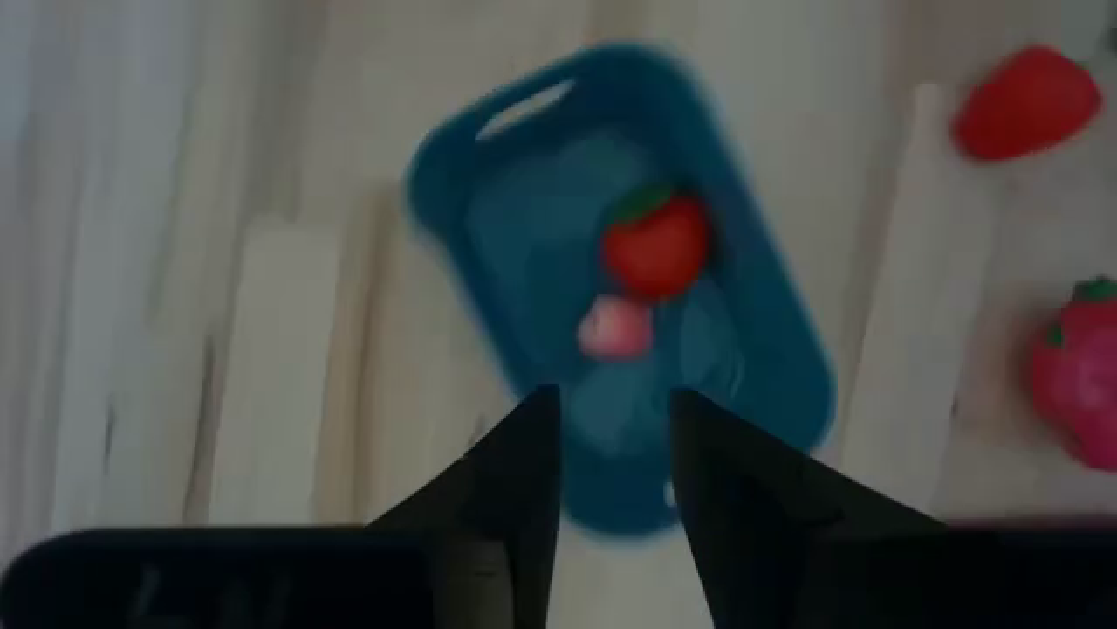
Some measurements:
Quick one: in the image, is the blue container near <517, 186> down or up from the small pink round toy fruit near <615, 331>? up
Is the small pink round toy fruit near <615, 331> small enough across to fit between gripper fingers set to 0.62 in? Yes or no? no
